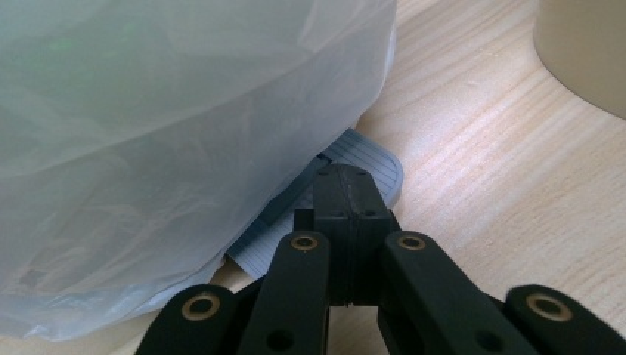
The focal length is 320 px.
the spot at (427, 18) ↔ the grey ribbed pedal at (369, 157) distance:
12.6 cm.
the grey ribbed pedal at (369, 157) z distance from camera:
11.5 cm.
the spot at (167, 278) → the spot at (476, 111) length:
13.6 cm.
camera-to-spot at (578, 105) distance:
12.9 cm.
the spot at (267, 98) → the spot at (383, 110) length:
10.1 cm.
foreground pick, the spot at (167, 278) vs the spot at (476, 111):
The spot at (167, 278).
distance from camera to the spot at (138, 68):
4.4 cm.
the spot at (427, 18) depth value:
19.1 cm.
